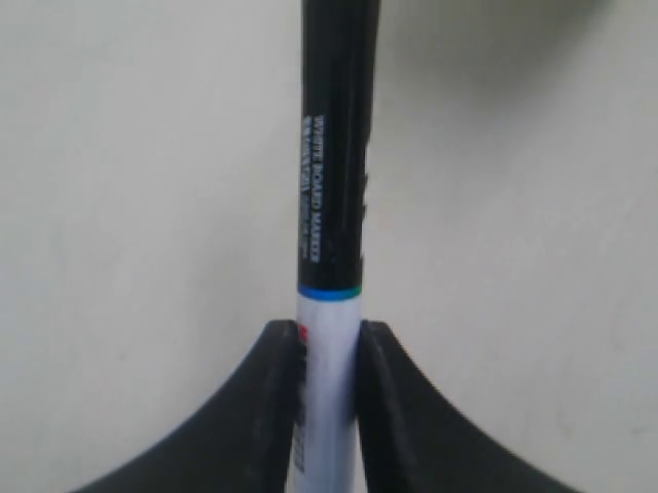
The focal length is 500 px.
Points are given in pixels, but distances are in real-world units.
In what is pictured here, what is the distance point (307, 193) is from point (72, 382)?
140 mm

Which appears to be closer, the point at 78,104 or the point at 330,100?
the point at 330,100

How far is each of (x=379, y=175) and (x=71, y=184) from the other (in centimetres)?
10.4

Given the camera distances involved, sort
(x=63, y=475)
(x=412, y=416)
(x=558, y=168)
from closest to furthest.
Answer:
(x=412, y=416) < (x=558, y=168) < (x=63, y=475)

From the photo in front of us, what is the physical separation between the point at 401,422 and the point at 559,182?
0.323ft

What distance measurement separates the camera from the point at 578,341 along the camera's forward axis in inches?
6.01

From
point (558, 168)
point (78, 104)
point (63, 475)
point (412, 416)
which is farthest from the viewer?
point (63, 475)

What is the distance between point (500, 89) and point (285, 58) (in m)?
0.064

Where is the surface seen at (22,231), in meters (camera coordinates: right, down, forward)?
(-0.106, 0.003, 0.178)

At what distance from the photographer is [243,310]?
0.170 metres

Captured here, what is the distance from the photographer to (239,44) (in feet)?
0.510

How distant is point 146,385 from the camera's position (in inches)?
7.09

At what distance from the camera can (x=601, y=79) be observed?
14.0cm

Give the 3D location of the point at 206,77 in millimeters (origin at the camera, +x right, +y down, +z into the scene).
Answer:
(-38, -46, 159)

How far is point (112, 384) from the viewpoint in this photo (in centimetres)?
18.2

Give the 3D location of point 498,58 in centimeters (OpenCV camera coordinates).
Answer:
(4.8, -4.7, 14.3)

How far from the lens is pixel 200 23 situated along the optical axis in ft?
0.513

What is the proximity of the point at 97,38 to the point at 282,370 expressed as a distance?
0.423 feet

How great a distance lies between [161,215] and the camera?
6.65 inches

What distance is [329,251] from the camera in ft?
0.316

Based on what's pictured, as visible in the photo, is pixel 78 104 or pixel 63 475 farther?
pixel 63 475

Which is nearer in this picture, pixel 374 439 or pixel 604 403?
pixel 374 439

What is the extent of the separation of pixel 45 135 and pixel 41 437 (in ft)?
0.368
